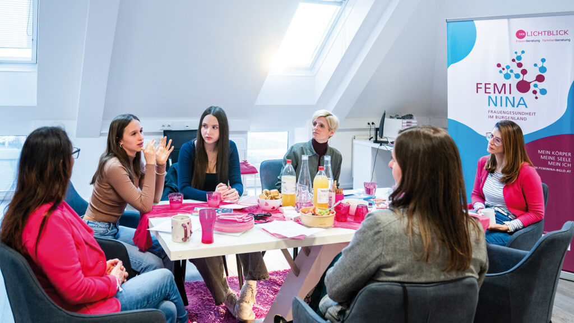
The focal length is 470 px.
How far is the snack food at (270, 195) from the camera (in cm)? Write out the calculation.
Edge pixels: (258, 195), (281, 195)
True span ≈ 12.4 cm
Apparent span = 281 − 258 = 23 px
Depth = focal length × true span / apparent span = 470 × 12.4 / 23 = 253.4 cm
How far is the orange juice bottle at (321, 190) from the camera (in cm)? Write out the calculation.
Edge pixels: (321, 166), (320, 208)
True span ≈ 20.7 cm
Apparent span = √((321 − 320)² + (208 − 166)²) = 42 px
Depth = focal length × true span / apparent span = 470 × 20.7 / 42 = 231.6 cm
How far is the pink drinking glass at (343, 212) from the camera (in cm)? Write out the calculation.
Edge pixels: (341, 201), (341, 222)
True span ≈ 9.8 cm
Apparent span = 222 − 201 = 21 px
Depth = focal length × true span / apparent span = 470 × 9.8 / 21 = 219.3 cm
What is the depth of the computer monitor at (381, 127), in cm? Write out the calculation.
Edge pixels: (383, 111), (386, 143)
True span ≈ 37.8 cm
Apparent span = √((386 − 383)² + (143 − 111)²) = 32 px
Depth = focal length × true span / apparent span = 470 × 37.8 / 32 = 555.2 cm
